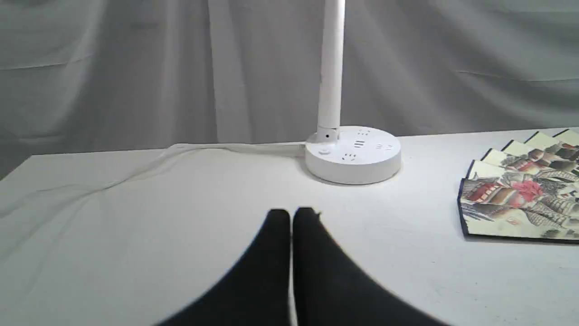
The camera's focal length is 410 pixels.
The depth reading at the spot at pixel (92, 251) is 465 mm.
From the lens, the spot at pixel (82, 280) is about 421 mm away.
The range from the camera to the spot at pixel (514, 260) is 415 mm.
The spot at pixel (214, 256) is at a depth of 446 mm.
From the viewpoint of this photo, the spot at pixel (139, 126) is 1469 mm away.
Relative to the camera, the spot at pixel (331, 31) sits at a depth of 551 mm.
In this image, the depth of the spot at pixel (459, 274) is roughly 401 mm.
